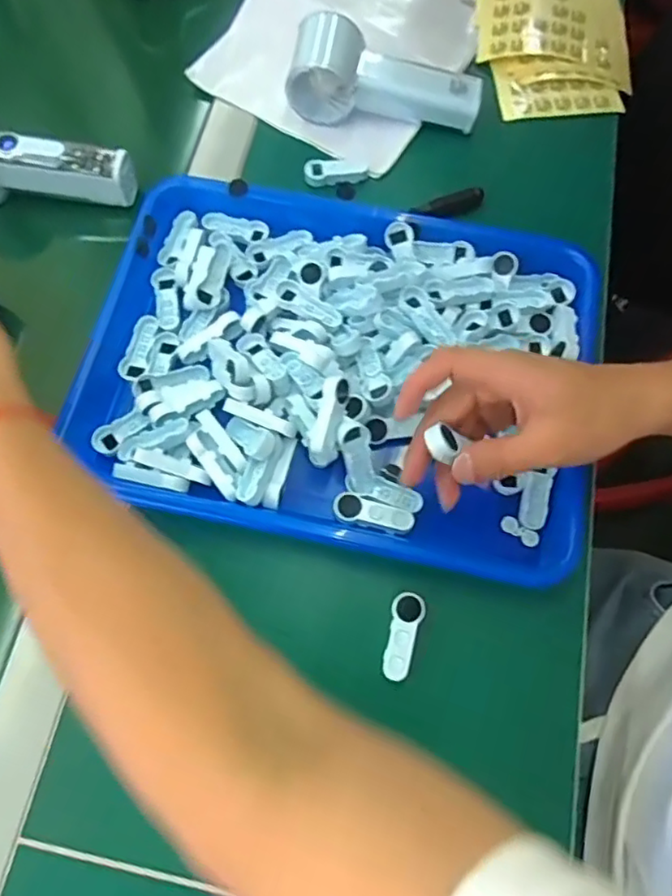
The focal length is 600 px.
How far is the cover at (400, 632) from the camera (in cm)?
36.1
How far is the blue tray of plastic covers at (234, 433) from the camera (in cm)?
40.7
